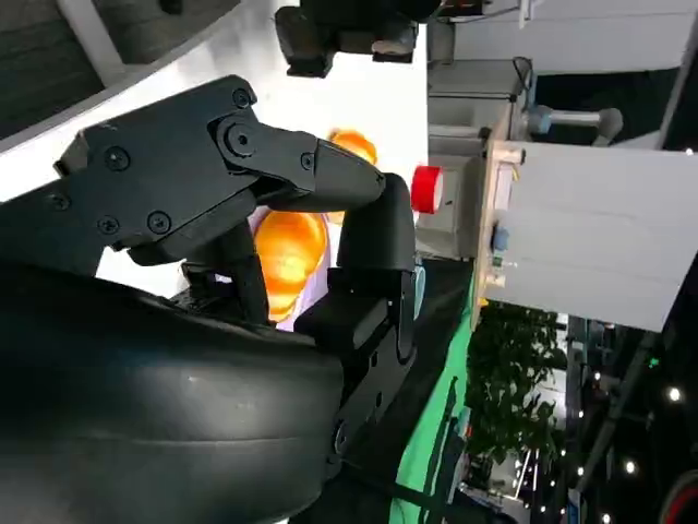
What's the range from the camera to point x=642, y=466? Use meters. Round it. The depth is 4.98 meters.
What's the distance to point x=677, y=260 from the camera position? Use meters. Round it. Depth: 2.39 meters.
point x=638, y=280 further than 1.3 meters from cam yes
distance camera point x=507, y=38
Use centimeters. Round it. Its depth is about 251 centimeters.
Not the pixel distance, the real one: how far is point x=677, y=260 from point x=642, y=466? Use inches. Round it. They're about 152 inches apart.
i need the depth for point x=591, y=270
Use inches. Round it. Approximately 102 inches.
